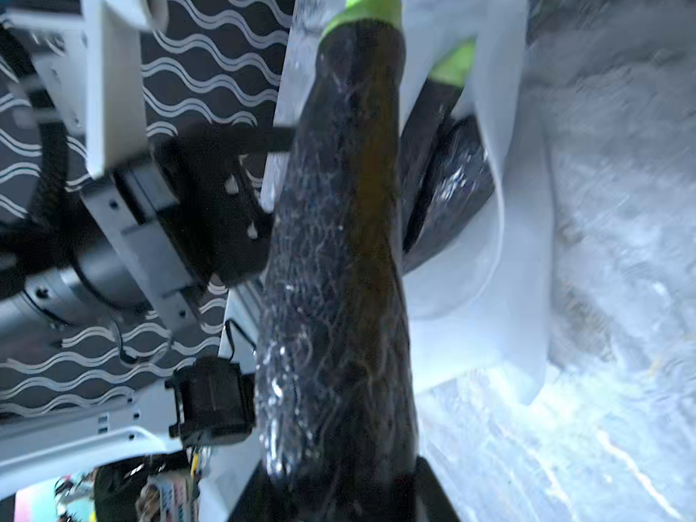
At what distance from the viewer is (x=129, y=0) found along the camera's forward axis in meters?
0.133

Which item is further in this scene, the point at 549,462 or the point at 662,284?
the point at 549,462

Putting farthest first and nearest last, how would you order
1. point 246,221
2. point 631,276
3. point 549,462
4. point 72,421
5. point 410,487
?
point 72,421
point 549,462
point 631,276
point 246,221
point 410,487

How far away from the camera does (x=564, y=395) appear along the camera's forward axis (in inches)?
8.70

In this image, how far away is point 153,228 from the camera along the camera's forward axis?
138mm

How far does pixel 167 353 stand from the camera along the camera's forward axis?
0.703 meters

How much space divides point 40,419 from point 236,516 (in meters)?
0.402

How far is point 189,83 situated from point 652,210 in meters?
0.572

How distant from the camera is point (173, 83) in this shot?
54.0 centimetres

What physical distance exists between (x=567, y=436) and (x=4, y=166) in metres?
0.646

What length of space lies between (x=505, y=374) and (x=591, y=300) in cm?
7.3

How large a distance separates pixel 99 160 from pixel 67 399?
0.682 metres

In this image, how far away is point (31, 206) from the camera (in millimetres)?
164

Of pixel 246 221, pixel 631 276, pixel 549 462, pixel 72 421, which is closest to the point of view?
pixel 246 221

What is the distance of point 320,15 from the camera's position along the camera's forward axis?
1.524 feet

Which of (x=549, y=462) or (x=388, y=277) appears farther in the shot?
(x=549, y=462)

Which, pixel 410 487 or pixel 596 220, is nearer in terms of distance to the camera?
pixel 410 487

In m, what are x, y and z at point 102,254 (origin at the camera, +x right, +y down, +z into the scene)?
(-0.107, -0.003, 0.163)

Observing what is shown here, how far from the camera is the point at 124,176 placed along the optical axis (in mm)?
135

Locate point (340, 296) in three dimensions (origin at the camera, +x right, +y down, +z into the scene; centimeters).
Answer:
(-0.2, 0.7, 8.5)

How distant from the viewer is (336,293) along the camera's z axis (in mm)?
85

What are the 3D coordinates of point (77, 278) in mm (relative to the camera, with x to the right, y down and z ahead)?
(-119, 7, 164)

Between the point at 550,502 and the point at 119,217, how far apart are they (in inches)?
10.71
